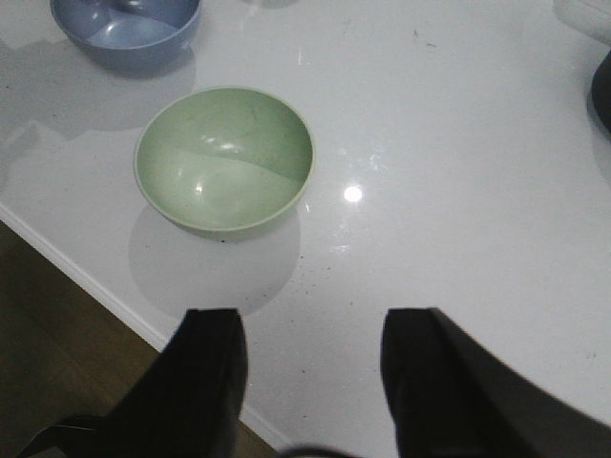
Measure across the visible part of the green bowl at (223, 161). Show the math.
True size: about 12.9 cm
Edge pixels: (135, 160), (313, 160)
Size in the image = 313 - 135 = 178 px
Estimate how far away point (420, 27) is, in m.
0.514
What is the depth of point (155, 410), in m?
0.080
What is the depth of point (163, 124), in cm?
36.7
